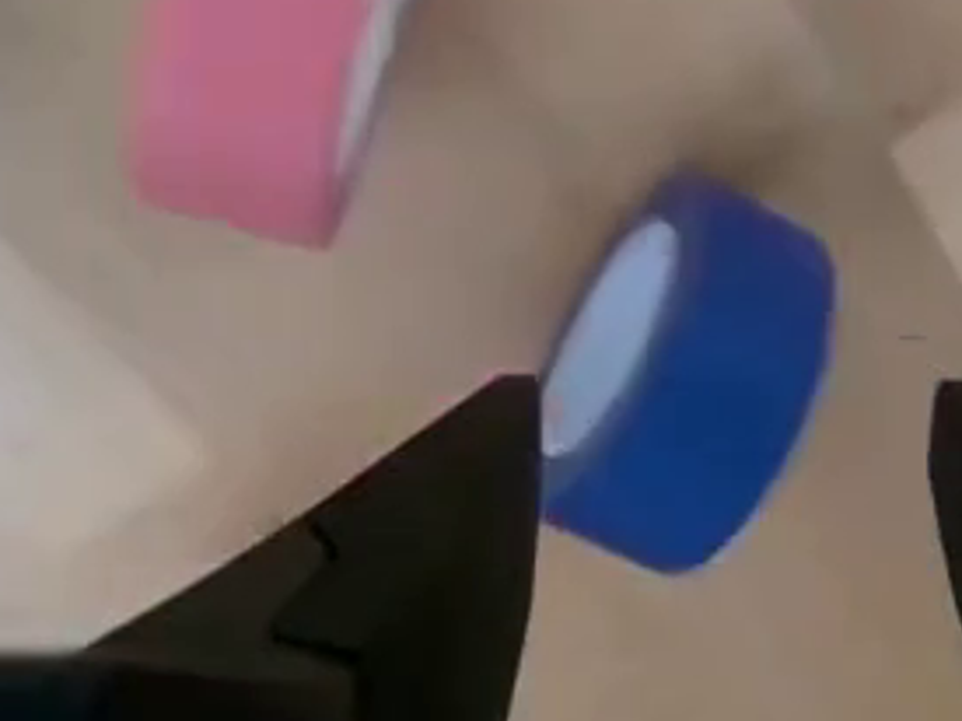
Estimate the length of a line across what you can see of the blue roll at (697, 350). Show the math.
Actual size ≈ 5.4 cm
Endpoints: (601, 544), (767, 212)
Apparent size = √((767 - 601)² + (544 - 212)²) = 371 px
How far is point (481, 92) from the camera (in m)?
0.20
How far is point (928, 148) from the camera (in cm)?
20.7
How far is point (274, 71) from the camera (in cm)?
13.2
